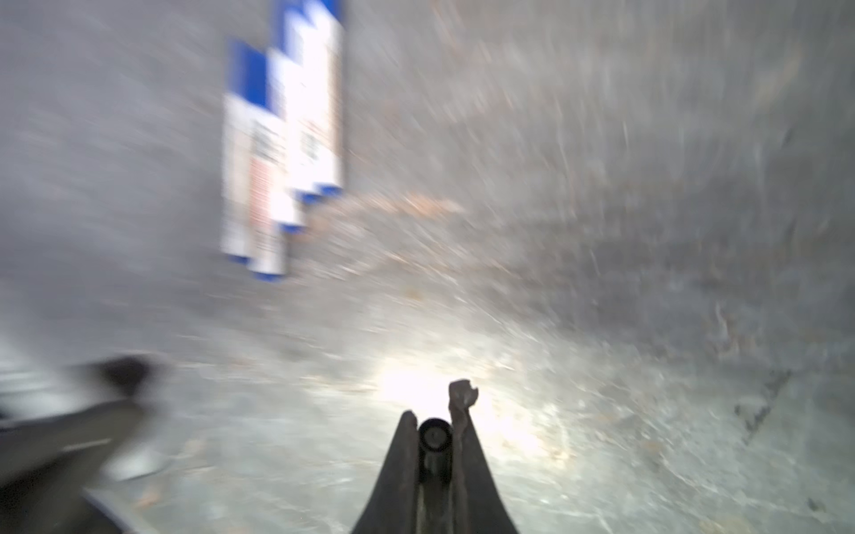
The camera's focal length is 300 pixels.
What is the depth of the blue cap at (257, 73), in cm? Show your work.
Physical size ≈ 3.7 cm
Endpoints: (256, 50), (259, 106)
Apparent size = √((259 − 256)² + (106 − 50)²) = 56 px
Distance = focal length × physical size ÷ apparent size = 300 × 3.7 ÷ 56 = 19.8 cm
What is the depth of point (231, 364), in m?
0.225
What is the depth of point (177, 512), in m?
0.246
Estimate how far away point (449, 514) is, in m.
0.057
